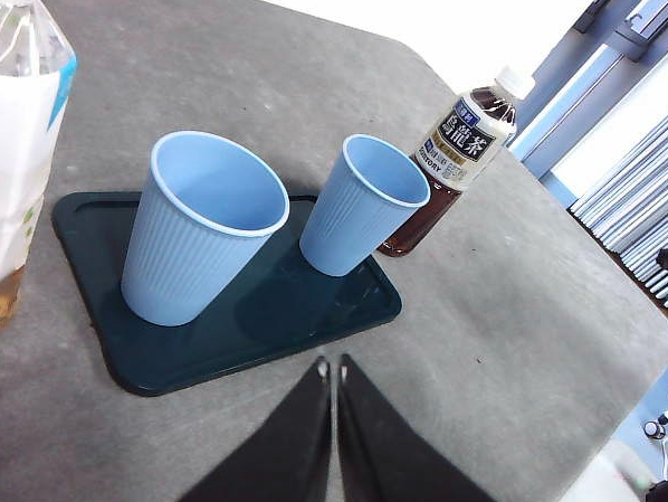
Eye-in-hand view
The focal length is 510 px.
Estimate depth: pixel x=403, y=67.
99.0 cm or so.
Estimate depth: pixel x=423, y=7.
106.1 cm or so.
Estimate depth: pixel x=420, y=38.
113.1 cm or so.
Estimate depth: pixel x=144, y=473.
27.6 cm or so.
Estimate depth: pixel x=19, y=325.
29.2 cm or so.
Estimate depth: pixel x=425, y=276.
54.8 cm or so.
